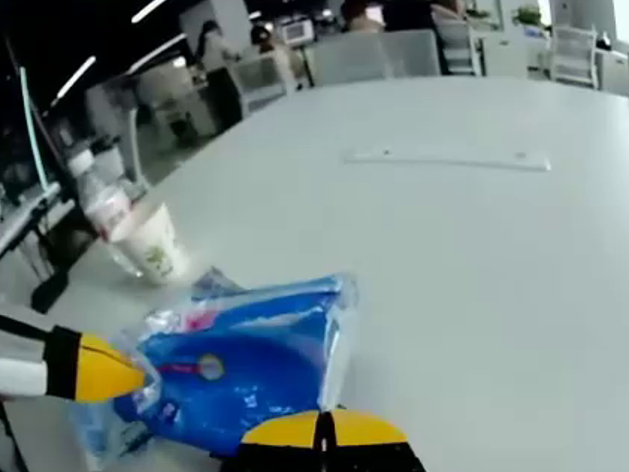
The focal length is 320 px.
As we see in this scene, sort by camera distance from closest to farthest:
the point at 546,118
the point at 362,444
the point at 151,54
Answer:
the point at 362,444 < the point at 546,118 < the point at 151,54

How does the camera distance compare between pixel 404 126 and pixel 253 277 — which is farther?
pixel 404 126

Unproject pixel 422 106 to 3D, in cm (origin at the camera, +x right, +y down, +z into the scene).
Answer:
(22.0, -27.2, 59.5)

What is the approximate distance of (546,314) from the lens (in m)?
0.183

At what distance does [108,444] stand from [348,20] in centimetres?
279.3

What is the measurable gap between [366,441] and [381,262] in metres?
0.207

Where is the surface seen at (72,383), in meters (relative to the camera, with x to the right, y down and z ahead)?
(-0.129, 0.073, 0.117)

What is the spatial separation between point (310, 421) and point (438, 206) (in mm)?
280

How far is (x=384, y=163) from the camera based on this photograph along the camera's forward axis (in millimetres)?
424

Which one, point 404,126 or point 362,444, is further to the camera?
point 404,126

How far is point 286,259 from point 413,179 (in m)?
0.184

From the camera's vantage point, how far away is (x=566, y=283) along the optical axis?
19.6 centimetres

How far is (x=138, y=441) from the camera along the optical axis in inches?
6.94

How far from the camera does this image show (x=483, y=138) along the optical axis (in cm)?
42.3

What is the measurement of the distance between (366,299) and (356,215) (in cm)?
12.0

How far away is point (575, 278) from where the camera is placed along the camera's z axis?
0.641 ft

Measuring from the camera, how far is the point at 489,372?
0.167 m

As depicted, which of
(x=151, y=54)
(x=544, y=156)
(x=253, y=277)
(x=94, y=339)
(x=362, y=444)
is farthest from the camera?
(x=151, y=54)

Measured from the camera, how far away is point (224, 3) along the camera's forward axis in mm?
2971

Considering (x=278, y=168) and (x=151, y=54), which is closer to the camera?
(x=278, y=168)

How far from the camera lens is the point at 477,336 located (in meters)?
0.190

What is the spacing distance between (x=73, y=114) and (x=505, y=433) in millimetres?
5023

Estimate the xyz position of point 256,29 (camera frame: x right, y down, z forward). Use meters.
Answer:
(-0.492, -1.812, 2.300)
